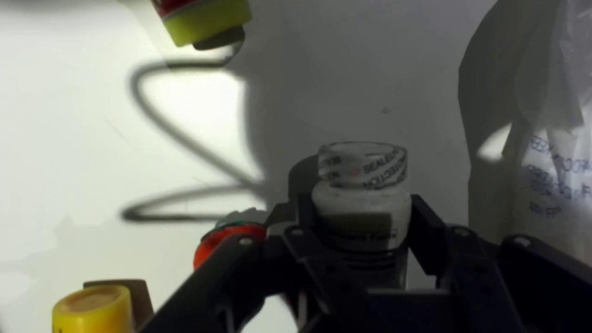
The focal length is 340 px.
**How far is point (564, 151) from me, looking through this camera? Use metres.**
0.152 meters

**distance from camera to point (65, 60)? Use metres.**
0.174 meters

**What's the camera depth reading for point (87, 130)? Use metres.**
0.184 meters

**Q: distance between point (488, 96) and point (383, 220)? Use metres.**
0.103 meters

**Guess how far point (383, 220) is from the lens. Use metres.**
0.141 meters

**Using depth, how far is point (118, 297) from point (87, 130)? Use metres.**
0.094 meters

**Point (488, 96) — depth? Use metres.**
0.186 meters

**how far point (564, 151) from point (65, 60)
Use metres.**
0.243 meters

